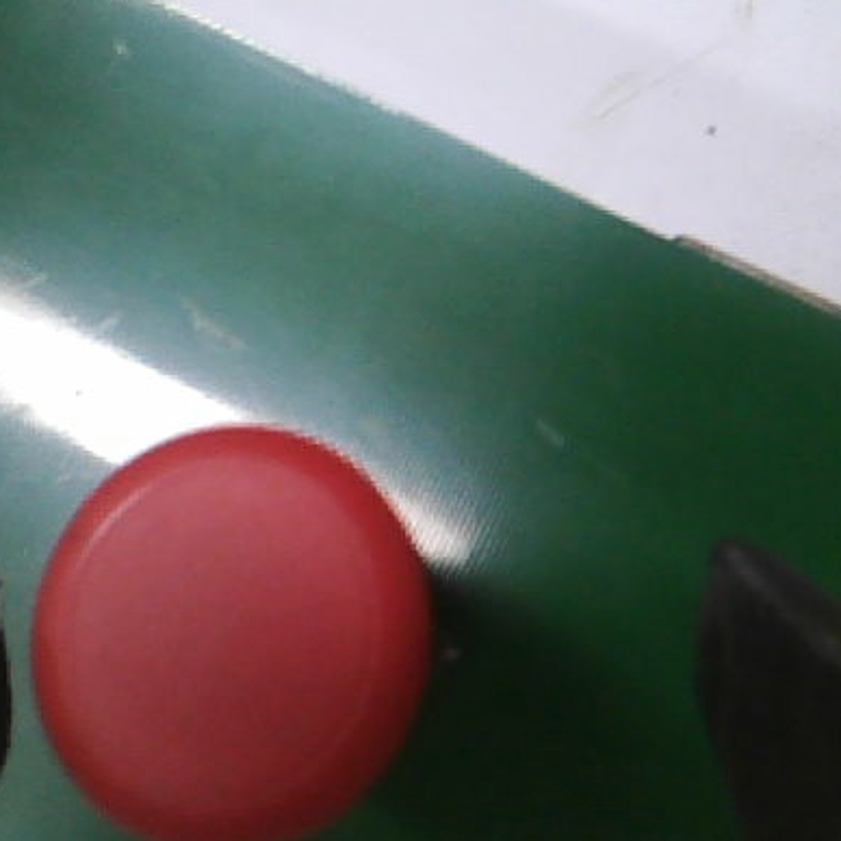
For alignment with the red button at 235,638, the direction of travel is left.
